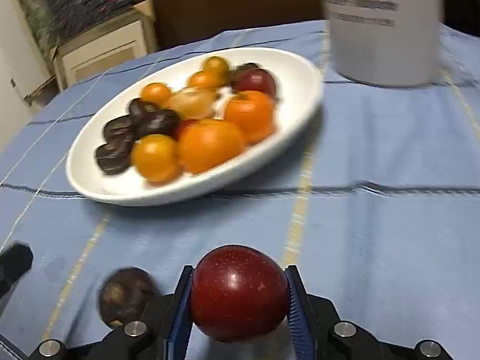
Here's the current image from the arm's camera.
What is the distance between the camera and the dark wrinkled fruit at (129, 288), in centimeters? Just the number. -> 15.1
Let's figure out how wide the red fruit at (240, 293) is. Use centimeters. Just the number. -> 3.5
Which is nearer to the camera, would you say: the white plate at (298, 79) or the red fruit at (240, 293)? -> red fruit
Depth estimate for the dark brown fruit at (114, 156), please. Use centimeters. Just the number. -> 24.9
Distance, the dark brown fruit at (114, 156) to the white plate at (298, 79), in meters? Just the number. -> 0.190
